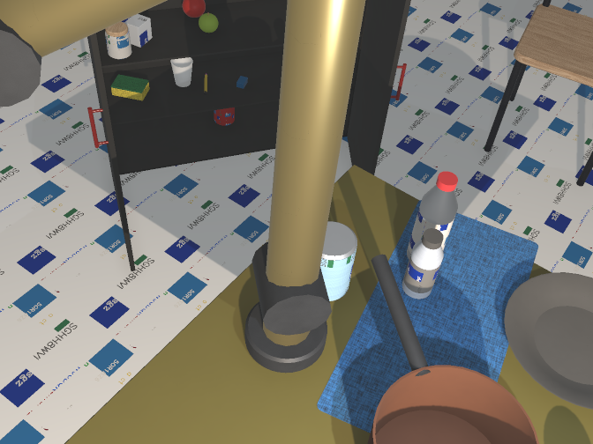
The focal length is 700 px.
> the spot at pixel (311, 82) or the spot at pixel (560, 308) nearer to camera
the spot at pixel (311, 82)
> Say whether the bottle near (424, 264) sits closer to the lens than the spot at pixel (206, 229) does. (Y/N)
Y
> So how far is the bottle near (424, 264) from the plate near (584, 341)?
28.1 cm
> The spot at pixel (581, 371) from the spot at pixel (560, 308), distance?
11.2 cm
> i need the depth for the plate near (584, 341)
105.4 cm
